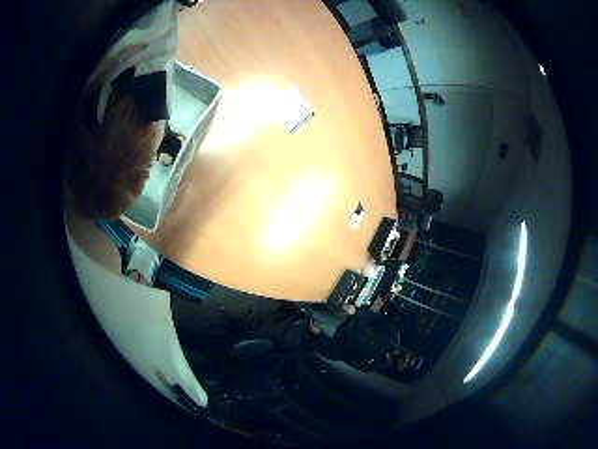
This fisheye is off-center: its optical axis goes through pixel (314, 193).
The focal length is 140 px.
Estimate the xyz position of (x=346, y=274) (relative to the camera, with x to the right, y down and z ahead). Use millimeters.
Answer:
(254, 681, 1027)

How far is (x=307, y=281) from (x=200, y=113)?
3.076 feet

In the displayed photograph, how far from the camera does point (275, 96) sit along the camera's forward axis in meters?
0.440

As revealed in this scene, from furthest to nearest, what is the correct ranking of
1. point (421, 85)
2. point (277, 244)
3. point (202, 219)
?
point (421, 85) > point (277, 244) > point (202, 219)

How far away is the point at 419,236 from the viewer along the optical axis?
3804 mm

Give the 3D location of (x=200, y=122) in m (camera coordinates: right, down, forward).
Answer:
(-0.232, -0.137, 0.214)

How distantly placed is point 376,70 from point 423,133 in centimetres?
144.8

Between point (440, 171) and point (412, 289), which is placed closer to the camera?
point (440, 171)

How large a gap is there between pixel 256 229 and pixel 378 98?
2.956m

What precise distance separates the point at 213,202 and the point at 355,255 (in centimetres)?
112.3

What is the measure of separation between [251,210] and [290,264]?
0.357m

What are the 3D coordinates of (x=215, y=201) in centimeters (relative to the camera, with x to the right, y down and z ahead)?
(-31.4, 3.4, 38.4)

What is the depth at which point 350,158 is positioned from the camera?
0.792 meters

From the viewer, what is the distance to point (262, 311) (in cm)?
144.7

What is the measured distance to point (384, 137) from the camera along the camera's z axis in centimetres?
106.2

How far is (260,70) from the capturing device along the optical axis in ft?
1.233

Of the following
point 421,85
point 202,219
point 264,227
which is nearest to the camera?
point 202,219

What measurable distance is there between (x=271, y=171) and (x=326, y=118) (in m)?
0.358

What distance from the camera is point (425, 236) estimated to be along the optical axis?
370.0 cm

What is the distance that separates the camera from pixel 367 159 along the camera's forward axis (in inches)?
36.52

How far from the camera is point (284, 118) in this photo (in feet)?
1.596

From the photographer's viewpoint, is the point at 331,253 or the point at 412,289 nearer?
the point at 331,253

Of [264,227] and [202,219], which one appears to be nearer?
[202,219]
